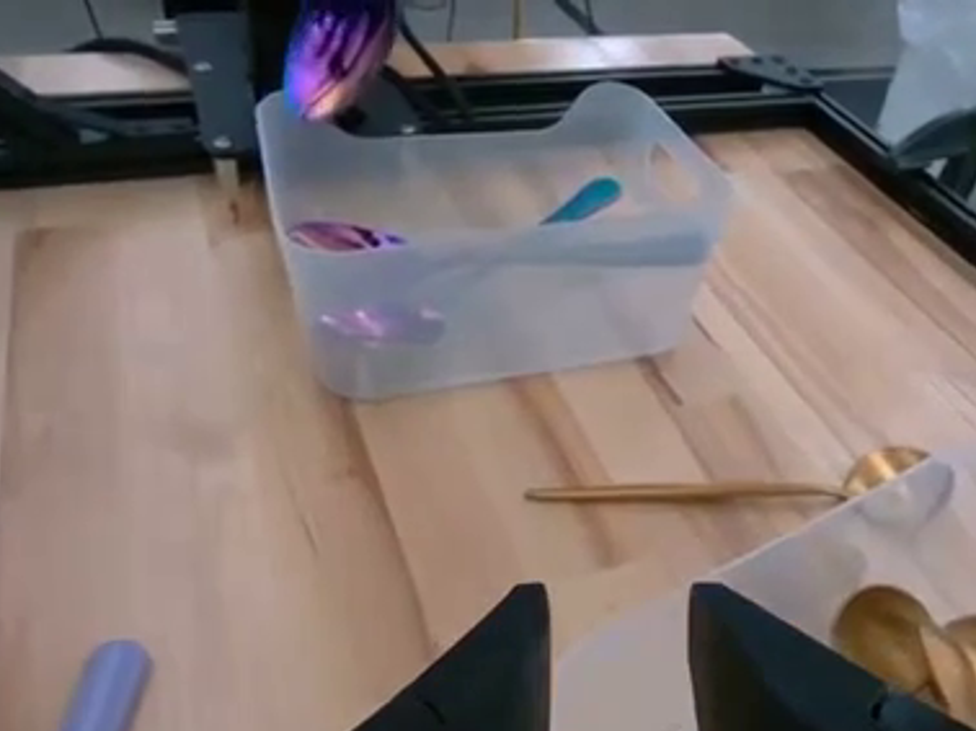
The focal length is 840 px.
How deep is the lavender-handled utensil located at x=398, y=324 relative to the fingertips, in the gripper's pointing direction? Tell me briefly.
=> Still 252 mm.
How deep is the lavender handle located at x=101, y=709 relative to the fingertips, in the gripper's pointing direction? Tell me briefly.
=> Still 118 mm.
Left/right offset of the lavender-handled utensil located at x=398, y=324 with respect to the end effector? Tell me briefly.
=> 75 mm to the left, more or less.
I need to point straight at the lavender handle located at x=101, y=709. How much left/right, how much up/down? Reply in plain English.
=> 149 mm to the left and 103 mm down in the gripper's own frame.
